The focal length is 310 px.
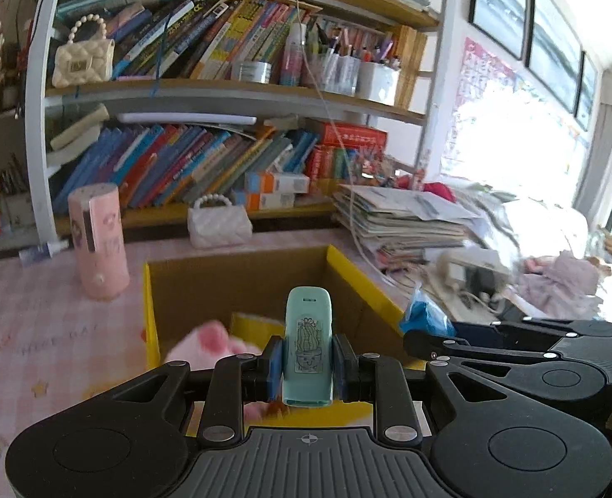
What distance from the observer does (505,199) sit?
1.36 m

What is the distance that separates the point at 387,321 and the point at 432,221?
1.330ft

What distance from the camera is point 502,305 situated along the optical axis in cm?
52.8

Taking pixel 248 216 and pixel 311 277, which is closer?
pixel 311 277

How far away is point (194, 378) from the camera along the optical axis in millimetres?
87

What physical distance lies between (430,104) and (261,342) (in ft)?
2.56

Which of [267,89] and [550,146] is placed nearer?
[267,89]

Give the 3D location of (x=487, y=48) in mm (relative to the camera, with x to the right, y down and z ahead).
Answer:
(878, -1005, 1102)

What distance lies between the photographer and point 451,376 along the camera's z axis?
0.08m

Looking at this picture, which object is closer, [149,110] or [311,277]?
[311,277]

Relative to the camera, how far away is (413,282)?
1.983ft

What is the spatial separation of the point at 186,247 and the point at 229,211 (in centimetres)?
11.6

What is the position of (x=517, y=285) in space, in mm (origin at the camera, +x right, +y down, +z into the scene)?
(868, 137, 1063)

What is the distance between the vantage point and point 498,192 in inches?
57.39

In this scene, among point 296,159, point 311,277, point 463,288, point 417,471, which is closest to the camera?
point 417,471

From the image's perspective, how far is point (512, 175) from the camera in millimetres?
1590

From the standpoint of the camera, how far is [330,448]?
0.05m

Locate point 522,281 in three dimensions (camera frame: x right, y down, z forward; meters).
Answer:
(0.902, 0.123, 1.071)

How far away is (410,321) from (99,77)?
639 millimetres

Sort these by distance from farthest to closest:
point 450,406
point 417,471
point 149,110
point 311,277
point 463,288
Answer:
point 149,110 → point 463,288 → point 311,277 → point 450,406 → point 417,471

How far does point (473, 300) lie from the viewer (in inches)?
21.45

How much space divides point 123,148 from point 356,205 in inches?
21.48

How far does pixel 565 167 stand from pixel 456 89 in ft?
5.75
